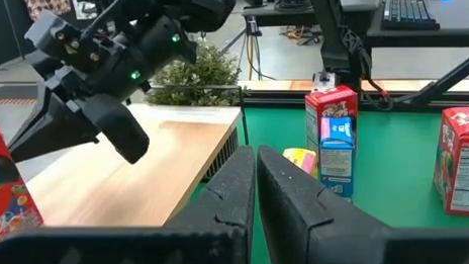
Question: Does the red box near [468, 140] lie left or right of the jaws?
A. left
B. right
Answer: B

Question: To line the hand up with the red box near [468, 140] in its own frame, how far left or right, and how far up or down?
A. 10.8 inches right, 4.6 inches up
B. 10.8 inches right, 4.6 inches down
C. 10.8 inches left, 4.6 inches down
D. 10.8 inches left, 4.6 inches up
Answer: B

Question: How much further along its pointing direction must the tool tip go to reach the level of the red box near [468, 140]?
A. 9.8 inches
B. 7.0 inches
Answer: A

